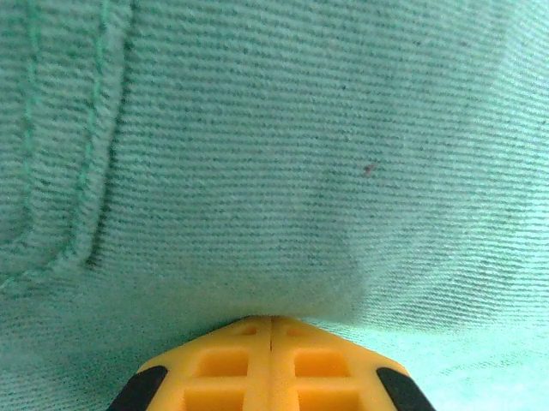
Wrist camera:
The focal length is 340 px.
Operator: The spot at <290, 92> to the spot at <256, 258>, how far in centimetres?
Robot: 3.1 cm
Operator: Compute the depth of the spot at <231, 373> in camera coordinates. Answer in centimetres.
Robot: 7.2 cm
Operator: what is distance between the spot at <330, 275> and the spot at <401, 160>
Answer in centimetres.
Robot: 2.6 cm
